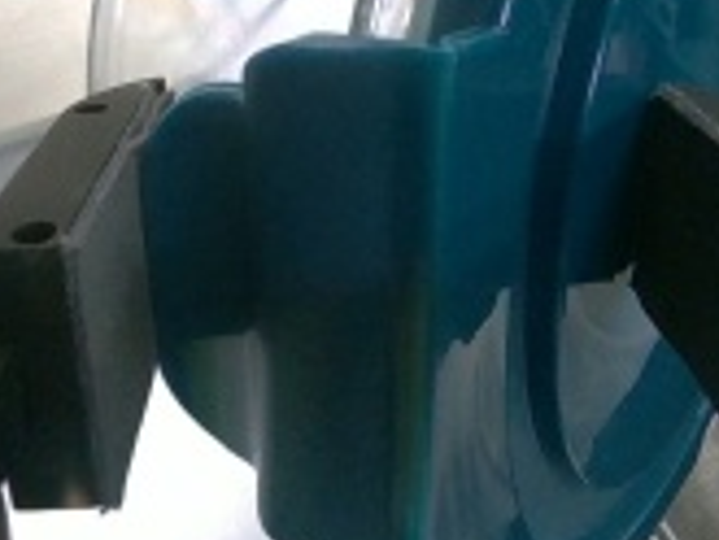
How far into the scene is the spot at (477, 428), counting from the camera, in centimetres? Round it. 10cm or so.
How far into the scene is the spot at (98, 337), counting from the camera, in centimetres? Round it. Roughly 8cm from the viewpoint.
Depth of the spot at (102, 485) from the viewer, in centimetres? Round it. I'd estimate 8cm.
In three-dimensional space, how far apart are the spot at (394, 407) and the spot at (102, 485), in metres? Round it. I get 0.03m.
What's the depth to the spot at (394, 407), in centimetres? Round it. About 9cm from the camera.
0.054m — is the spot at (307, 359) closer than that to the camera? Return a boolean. false
